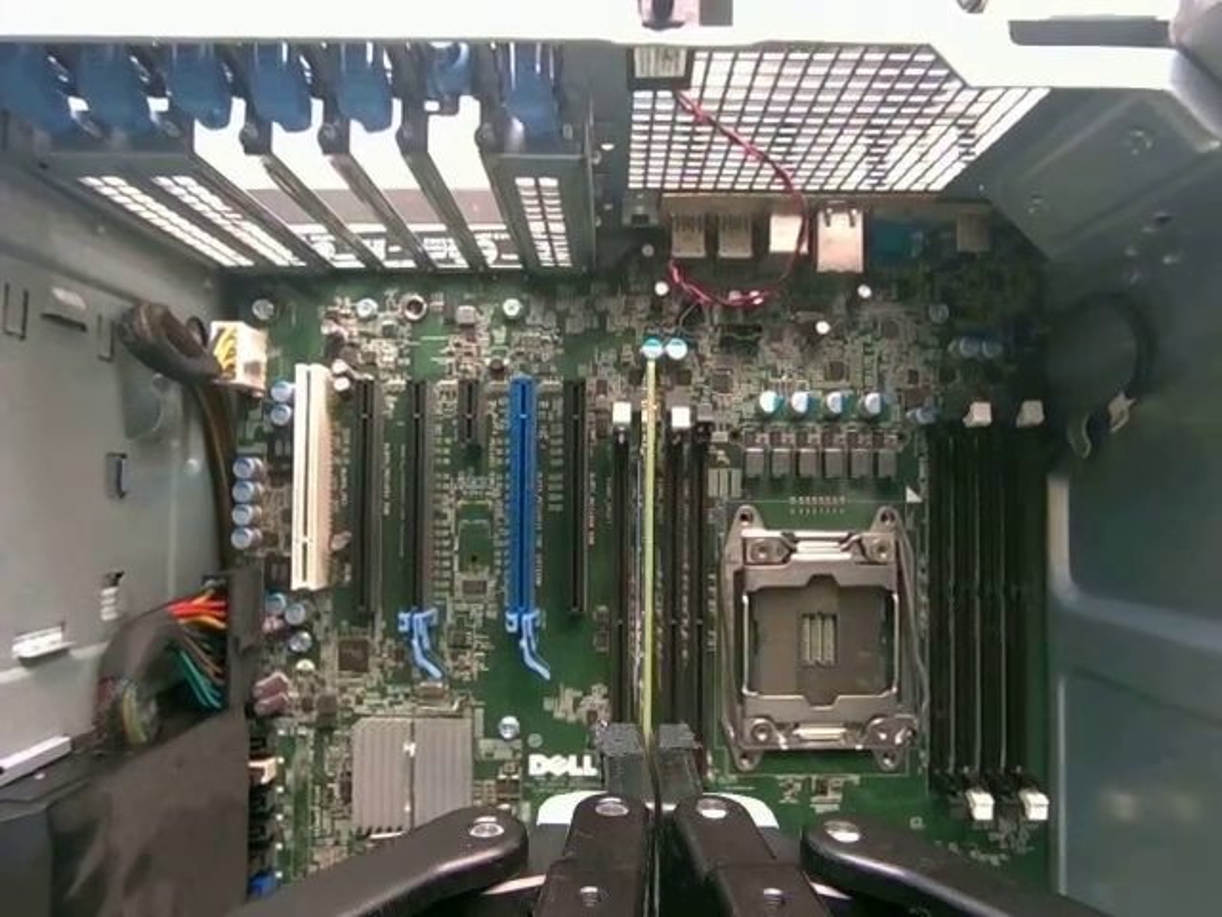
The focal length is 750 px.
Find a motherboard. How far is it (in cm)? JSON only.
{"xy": [558, 511], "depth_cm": 29.9}
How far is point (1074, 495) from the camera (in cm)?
28.8
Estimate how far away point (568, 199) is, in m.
0.222
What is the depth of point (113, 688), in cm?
22.6
